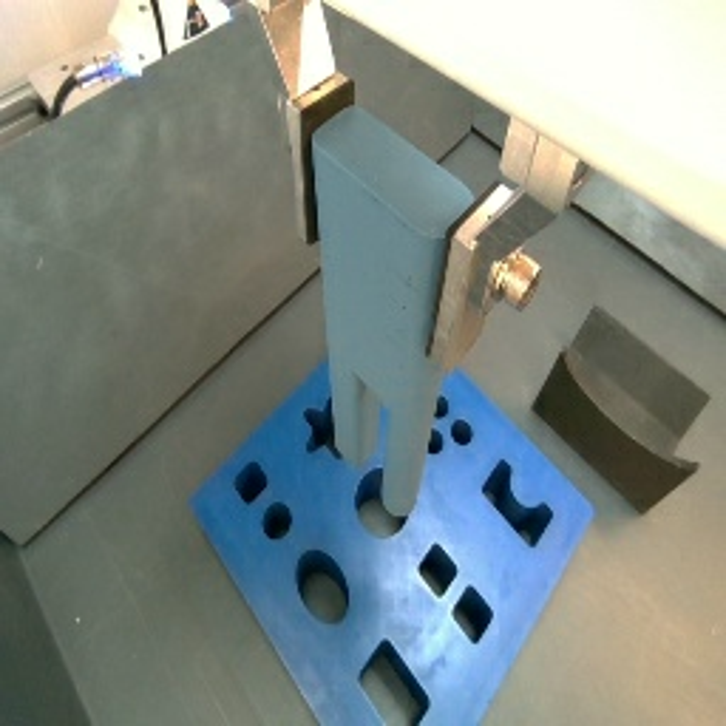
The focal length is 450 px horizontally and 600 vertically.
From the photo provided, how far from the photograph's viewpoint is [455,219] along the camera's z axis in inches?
4.76

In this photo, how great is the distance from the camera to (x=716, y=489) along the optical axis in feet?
1.374

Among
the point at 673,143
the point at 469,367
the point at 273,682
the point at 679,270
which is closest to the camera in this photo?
the point at 673,143

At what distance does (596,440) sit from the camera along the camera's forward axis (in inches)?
16.01

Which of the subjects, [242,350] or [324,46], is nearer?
[324,46]

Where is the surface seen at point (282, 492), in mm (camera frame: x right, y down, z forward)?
(-58, 76, 358)

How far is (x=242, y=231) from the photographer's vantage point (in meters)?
0.466

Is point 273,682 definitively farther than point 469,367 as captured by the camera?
No

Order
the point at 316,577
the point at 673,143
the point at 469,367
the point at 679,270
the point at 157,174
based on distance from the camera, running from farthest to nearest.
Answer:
the point at 679,270
the point at 469,367
the point at 157,174
the point at 316,577
the point at 673,143

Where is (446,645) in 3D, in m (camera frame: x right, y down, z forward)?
(0.065, 0.148, 0.312)

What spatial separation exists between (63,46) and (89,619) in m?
0.666

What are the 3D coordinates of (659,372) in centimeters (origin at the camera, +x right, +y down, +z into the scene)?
(29.8, 0.5, 43.1)

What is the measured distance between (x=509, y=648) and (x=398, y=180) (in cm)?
28.1

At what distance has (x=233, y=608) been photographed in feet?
1.205

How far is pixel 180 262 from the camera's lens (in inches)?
16.99

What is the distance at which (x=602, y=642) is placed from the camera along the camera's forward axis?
0.361 metres

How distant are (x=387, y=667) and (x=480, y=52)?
1.147ft

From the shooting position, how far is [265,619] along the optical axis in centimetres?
31.7

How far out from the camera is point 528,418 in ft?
1.468

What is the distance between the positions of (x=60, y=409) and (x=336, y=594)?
0.267m

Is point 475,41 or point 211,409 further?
point 211,409

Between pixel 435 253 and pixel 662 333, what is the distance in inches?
19.51

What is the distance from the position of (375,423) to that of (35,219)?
0.326m
